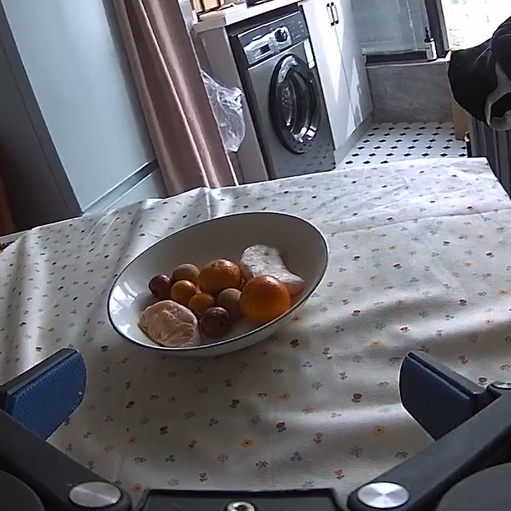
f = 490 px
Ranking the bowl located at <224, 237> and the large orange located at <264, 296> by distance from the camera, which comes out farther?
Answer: Looks like the bowl.
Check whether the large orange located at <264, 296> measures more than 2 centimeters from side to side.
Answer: yep
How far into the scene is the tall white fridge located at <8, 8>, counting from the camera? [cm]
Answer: About 98.5 centimeters from the camera.
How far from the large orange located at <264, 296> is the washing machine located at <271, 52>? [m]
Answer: Approximately 1.711 meters.
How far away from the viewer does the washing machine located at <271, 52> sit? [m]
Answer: Close to 1.901 meters.
